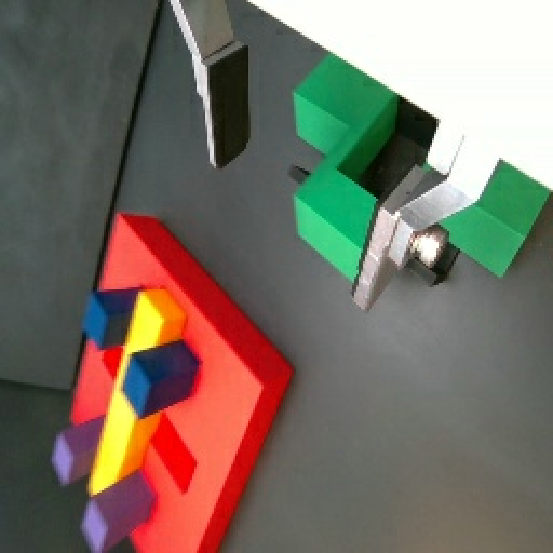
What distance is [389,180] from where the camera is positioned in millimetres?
261

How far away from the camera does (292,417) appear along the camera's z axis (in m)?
0.323

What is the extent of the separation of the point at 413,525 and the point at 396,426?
5.9cm

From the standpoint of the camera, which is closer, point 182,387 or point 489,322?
point 489,322

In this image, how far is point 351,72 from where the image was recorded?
24.7 cm

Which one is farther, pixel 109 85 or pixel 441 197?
pixel 109 85

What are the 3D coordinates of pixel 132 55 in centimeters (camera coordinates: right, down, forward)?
(-17.0, -20.8, 41.5)

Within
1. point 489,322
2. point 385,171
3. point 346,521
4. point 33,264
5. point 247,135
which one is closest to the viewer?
point 247,135

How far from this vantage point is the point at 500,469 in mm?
232

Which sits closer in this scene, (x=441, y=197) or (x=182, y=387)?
(x=441, y=197)

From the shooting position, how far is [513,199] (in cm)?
18.4

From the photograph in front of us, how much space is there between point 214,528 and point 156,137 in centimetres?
34.3

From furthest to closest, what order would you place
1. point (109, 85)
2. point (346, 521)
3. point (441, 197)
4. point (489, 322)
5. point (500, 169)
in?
1. point (109, 85)
2. point (346, 521)
3. point (489, 322)
4. point (500, 169)
5. point (441, 197)

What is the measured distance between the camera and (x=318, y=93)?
24.2 cm

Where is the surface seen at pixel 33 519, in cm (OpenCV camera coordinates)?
(-29.8, 22.7, 42.2)

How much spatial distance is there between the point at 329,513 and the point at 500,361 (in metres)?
0.173

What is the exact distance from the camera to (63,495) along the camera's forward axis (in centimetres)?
45.1

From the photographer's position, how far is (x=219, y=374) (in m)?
0.300

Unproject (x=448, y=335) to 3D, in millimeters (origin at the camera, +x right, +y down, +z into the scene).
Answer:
(131, 32, 248)

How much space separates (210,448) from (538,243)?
28.0 cm

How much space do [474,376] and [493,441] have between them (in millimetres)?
35

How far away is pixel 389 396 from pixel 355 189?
139 mm

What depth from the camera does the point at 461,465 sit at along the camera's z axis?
0.804 feet
